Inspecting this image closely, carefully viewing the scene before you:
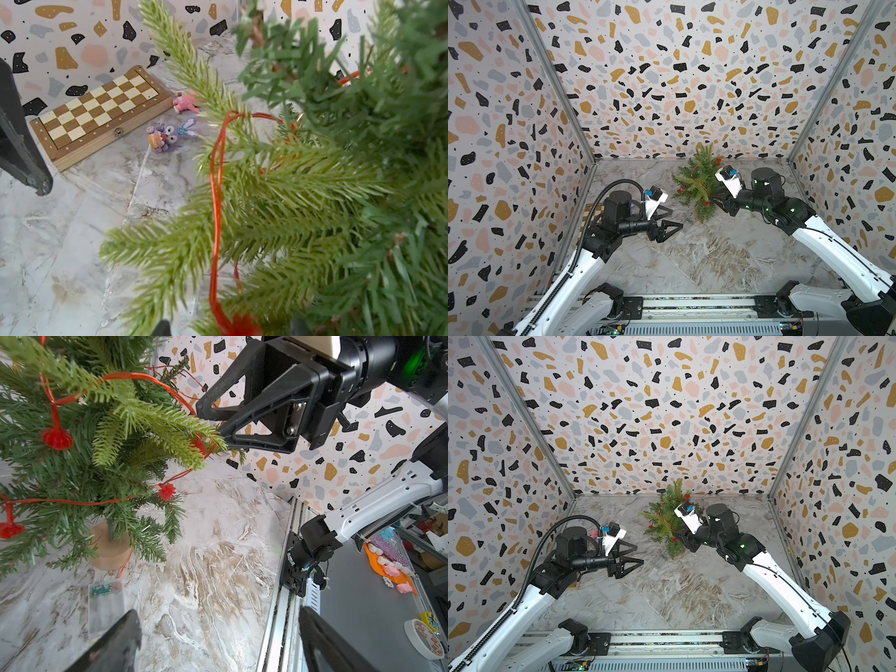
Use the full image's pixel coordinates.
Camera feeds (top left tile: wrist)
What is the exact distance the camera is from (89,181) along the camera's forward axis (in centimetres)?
52.1

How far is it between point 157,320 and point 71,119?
56.0 centimetres

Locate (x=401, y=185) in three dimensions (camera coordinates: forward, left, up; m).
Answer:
(0.113, -0.068, -0.006)

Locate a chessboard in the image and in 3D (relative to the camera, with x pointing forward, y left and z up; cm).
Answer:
[102,112], at (57.7, 23.2, 9.9)

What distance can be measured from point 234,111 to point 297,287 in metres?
0.076

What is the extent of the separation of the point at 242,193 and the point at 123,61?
70.5 centimetres

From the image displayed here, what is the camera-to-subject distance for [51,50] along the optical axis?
2.074ft

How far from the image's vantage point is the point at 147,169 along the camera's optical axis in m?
0.530

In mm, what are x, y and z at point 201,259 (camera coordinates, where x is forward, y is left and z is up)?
(108, 8, -31)

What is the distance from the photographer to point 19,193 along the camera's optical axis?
20.26 inches

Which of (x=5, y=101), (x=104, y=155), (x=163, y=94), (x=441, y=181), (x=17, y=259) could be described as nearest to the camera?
(x=441, y=181)

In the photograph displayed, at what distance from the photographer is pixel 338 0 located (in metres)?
0.588

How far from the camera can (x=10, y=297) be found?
1.367 feet

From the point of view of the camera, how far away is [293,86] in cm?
8.5

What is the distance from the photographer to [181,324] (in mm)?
386

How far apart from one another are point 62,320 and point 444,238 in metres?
0.440

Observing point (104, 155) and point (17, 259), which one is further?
point (104, 155)

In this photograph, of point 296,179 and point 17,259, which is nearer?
point 296,179
